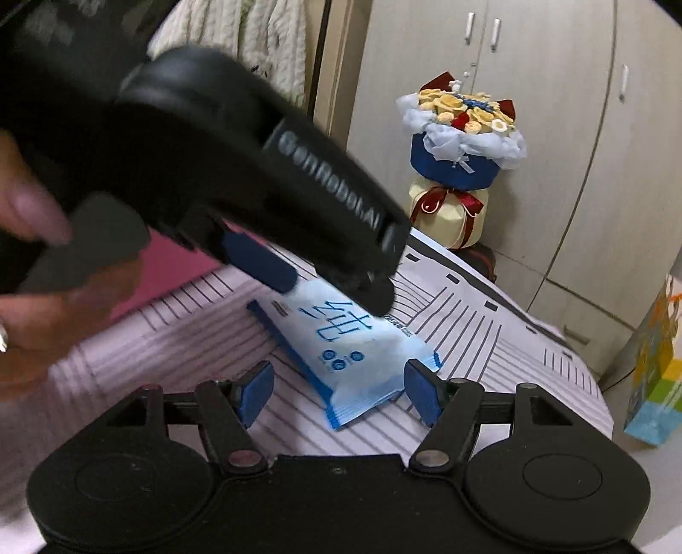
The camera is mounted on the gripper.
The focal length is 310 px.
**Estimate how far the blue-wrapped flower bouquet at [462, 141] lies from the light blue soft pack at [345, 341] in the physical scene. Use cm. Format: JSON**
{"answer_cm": 49.6}

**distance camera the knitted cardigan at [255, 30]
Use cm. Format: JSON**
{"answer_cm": 76.6}

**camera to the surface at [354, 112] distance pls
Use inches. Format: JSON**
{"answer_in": 34.4}

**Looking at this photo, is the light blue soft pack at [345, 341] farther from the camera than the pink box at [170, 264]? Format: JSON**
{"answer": false}

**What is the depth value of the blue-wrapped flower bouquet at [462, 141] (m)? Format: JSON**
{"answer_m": 0.505}

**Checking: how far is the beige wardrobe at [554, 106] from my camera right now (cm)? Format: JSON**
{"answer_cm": 54.3}

